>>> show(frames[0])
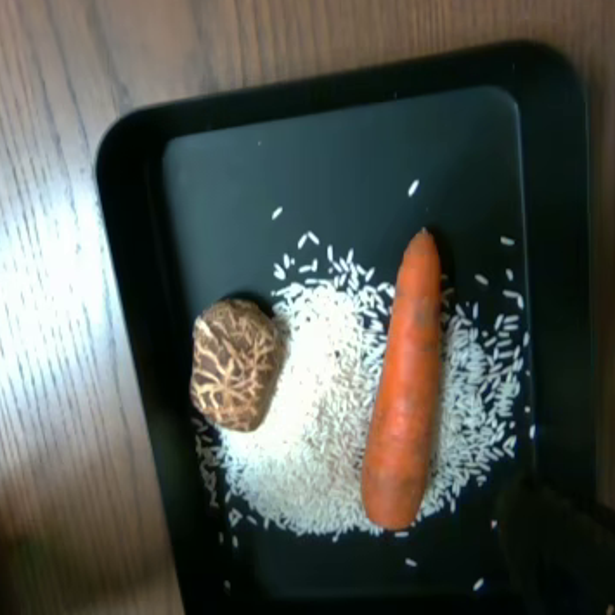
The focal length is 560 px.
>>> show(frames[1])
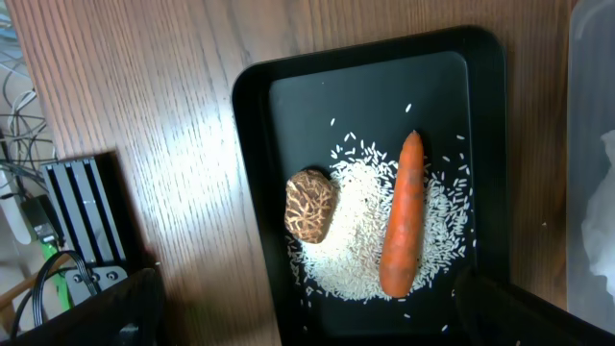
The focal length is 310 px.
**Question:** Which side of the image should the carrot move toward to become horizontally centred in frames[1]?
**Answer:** Left.

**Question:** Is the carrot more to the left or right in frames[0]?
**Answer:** Right.

